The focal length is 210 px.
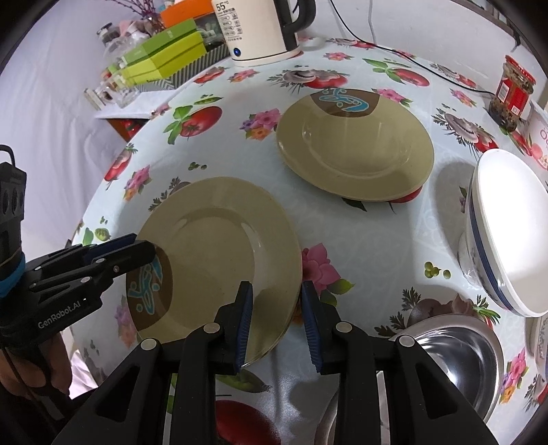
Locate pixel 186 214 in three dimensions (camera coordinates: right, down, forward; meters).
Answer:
(-0.072, -0.015, 0.163)

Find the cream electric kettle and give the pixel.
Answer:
(260, 30)

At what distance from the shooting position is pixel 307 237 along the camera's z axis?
15.4cm

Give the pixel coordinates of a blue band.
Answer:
(483, 258)

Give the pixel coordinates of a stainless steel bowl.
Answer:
[455,346]

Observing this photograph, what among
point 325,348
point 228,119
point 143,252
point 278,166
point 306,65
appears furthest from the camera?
point 306,65

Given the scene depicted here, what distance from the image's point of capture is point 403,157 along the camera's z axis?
0.151m

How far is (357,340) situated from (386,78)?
345 mm

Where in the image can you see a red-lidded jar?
[514,92]

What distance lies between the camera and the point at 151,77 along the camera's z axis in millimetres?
349

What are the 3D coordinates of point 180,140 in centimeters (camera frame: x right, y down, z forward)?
(-12.4, -12.3, 24.3)

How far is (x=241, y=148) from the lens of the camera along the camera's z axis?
0.678ft

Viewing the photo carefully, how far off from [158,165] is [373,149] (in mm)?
250

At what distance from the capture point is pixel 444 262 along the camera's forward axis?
120 millimetres

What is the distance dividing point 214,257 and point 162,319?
6.7 cm

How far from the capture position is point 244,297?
10.0 centimetres

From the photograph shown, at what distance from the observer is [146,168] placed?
24.0 centimetres

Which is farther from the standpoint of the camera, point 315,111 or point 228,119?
point 228,119

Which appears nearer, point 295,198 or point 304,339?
point 304,339

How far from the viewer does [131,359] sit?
0.053 metres

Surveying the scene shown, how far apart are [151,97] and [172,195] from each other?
43.7 centimetres
